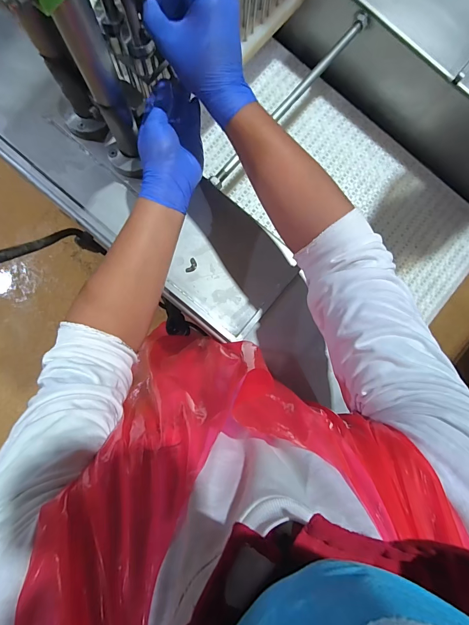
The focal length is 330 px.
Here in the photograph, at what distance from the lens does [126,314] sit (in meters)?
0.399

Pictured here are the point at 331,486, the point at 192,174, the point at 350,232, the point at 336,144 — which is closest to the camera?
the point at 331,486

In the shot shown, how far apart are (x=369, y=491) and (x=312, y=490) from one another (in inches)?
1.46

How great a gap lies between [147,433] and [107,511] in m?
0.069

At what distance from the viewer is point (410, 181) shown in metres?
0.702

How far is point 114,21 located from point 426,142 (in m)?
0.635

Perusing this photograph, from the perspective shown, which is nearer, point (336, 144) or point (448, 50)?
point (448, 50)

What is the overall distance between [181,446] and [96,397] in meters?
0.106

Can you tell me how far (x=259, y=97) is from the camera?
0.701m

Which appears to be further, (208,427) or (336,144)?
(336,144)

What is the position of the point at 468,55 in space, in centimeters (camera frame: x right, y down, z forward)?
(40.2, -44.2, 56.1)

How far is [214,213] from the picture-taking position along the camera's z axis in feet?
1.696

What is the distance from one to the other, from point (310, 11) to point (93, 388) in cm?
77.2

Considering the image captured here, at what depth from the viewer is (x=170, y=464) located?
238 millimetres

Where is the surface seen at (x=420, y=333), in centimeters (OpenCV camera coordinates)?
(17.0, 1.9, 29.8)

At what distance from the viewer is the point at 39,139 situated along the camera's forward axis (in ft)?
1.654

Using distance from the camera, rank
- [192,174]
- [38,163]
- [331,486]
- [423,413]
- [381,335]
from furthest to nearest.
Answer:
1. [38,163]
2. [192,174]
3. [381,335]
4. [423,413]
5. [331,486]

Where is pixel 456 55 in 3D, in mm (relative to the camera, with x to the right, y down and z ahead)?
(382, -442, 562)

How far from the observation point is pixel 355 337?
30.9 centimetres

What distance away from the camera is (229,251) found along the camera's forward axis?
0.517m

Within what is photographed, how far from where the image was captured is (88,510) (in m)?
0.201

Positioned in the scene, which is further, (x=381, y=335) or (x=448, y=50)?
(x=448, y=50)

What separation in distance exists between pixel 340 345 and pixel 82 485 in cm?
24.9
